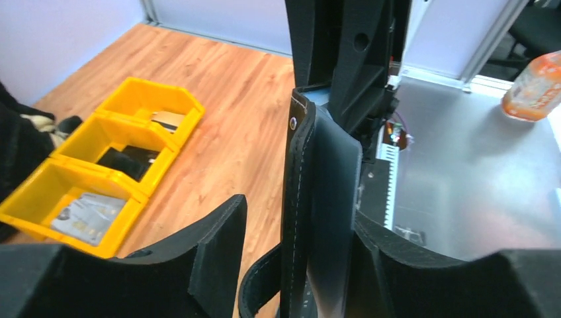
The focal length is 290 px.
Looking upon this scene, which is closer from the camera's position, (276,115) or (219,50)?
(276,115)

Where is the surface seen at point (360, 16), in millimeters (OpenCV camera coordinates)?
(39, -75, 147)

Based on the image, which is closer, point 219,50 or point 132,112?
point 132,112

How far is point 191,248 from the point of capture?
0.249ft

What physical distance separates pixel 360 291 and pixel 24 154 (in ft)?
2.04

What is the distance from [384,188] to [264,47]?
0.63 meters

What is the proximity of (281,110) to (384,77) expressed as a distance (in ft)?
1.70

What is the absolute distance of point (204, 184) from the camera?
1.872 ft

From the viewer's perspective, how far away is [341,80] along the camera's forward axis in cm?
16.3

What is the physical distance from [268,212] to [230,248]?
1.431 ft

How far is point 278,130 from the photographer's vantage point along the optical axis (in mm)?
666

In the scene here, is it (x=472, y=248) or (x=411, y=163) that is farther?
(x=411, y=163)

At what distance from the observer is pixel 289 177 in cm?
9.7

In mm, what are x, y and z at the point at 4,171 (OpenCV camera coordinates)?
(-447, 16, 450)

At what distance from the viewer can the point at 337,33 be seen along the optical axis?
18.0 centimetres

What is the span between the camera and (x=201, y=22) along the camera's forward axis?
3.092 ft

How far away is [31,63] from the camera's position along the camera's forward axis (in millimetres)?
657

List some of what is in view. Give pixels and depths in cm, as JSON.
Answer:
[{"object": "black slab", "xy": [126, 162], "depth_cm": 57.2}]
